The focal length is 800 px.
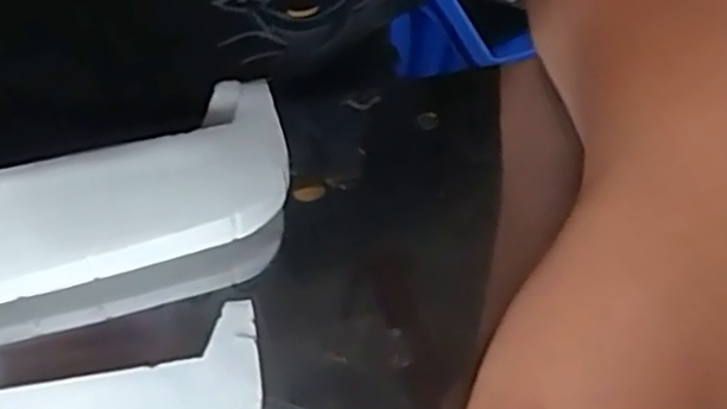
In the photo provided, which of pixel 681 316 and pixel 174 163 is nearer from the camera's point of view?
pixel 681 316

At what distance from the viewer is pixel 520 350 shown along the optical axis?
22.2 centimetres

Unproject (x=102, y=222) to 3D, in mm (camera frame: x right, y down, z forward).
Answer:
(-84, 6, 249)

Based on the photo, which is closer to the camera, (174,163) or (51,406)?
(51,406)

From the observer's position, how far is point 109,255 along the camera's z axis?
0.25m

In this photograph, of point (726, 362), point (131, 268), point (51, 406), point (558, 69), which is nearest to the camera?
point (726, 362)

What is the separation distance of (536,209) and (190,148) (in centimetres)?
14.6

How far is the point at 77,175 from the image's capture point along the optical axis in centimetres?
25.3

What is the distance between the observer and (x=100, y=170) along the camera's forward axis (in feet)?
0.84

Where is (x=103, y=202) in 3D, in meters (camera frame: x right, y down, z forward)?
(-0.085, -0.001, 0.252)

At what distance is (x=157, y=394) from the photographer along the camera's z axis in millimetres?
242

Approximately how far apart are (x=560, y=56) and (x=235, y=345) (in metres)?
0.16

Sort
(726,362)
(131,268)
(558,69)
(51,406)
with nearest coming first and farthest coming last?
(726,362) < (51,406) < (131,268) < (558,69)

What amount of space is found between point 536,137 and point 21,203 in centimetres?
20.9

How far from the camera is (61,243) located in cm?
24.4

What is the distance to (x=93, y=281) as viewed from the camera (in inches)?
10.10

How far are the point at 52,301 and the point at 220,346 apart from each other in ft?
0.19

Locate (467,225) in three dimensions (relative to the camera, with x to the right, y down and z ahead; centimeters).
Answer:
(4.7, 1.0, 38.0)

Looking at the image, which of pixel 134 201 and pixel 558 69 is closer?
pixel 134 201

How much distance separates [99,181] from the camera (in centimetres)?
25.4

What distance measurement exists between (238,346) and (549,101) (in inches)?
6.59

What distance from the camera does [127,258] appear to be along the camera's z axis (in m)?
0.25

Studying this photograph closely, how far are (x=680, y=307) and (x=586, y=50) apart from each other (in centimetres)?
10.8
